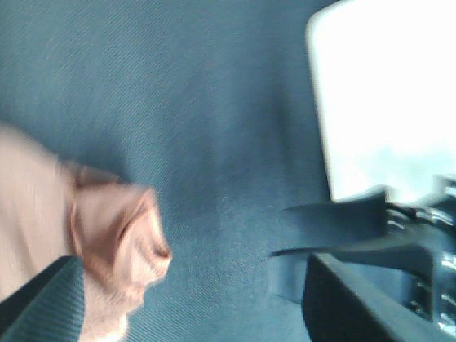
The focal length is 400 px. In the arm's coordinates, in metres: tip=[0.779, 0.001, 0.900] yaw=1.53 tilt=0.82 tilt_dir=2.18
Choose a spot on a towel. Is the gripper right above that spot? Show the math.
Towel: at (16, 220)
Where the gripper would land: (12, 248)
Error right in the picture: about 0.001 m
Error up in the picture: about 0.016 m
Picture right, in the arm's axes = (cos(yaw), sin(yaw)) = (cos(1.53), sin(1.53)) = (0.041, 0.999)
Picture up, in the arm's axes = (-sin(yaw), cos(yaw)) = (-0.999, 0.041)
Move = error right * picture right + error up * picture up = 0.001 * (0.041, 0.999) + 0.016 * (-0.999, 0.041) = (-0.016, 0.002) m
Target = tip + move = (0.779, 0.001) + (-0.016, 0.002) = (0.763, 0.003) m
Length of the move = sqrt((-0.016)^2 + 0.002^2) = 0.016 m
Lined up (within 0.02 m)? 0.016 < 0.02, so yes
